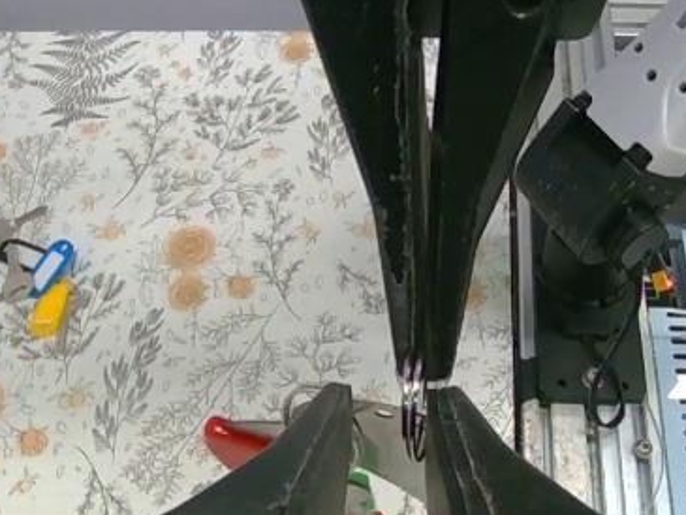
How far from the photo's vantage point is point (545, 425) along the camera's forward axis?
46.0 cm

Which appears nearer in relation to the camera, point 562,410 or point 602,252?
point 602,252

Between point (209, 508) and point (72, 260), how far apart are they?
0.525m

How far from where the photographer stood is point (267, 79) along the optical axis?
2.181 feet

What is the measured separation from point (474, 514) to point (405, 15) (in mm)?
73

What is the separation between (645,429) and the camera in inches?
17.75

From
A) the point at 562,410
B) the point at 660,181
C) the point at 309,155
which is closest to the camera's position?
the point at 660,181

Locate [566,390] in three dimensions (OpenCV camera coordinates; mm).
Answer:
(147, 87, 465)

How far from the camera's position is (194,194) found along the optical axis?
0.599m

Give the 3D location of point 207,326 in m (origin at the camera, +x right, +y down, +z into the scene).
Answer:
(-0.096, 0.050, 0.529)

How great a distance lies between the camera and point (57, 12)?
77.5 cm

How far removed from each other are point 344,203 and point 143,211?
16.0 centimetres

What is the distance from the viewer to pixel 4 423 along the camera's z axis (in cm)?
50.3

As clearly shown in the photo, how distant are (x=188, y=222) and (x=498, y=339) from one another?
0.257 meters

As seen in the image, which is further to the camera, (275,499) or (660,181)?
(660,181)

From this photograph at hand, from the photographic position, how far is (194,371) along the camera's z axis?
509mm

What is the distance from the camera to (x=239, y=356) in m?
0.512

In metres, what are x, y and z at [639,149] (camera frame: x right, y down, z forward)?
(0.157, -0.057, 0.379)

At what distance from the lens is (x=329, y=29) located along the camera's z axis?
11.4cm

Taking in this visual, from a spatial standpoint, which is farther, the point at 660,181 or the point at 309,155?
the point at 309,155

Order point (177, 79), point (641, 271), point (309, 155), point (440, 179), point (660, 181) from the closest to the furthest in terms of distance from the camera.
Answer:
point (440, 179), point (660, 181), point (641, 271), point (309, 155), point (177, 79)

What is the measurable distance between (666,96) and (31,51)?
586 millimetres
